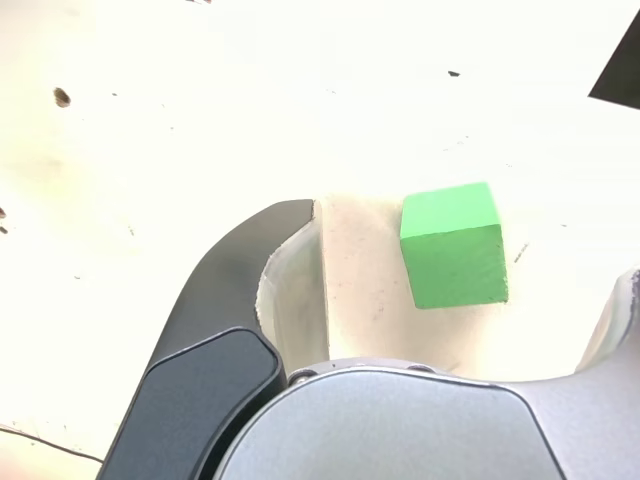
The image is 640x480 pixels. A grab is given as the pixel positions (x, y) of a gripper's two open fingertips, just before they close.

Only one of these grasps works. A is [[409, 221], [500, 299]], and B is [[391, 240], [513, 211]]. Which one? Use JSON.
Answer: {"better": "B", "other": "finger_hits_object"}

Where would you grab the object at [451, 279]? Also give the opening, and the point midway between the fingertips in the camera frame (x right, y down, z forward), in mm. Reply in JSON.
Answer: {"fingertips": [[386, 244], [521, 223]], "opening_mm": 62, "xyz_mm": [64, -3, 186]}

